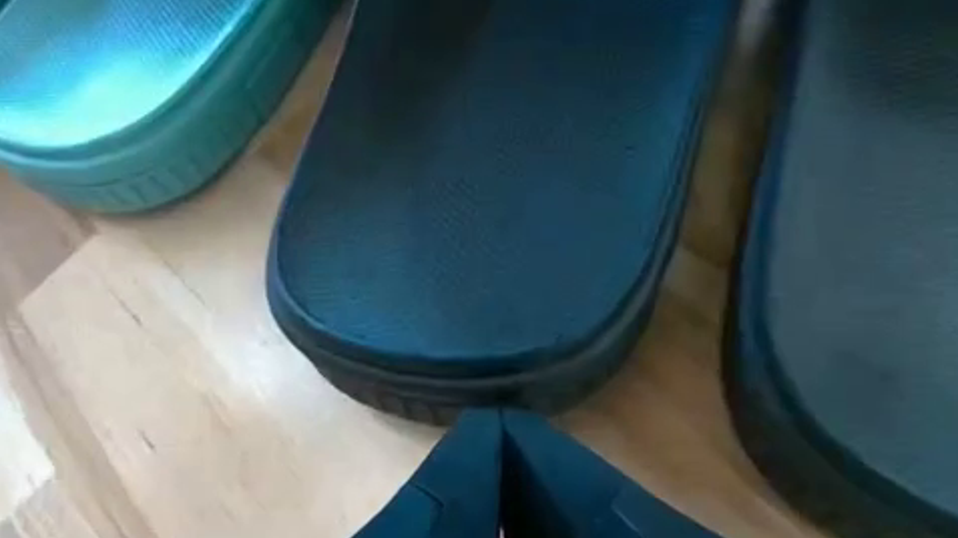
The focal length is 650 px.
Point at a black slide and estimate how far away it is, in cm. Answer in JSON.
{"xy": [513, 191], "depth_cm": 12.0}
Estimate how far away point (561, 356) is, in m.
0.106
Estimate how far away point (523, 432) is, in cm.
9.0
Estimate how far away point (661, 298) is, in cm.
13.9
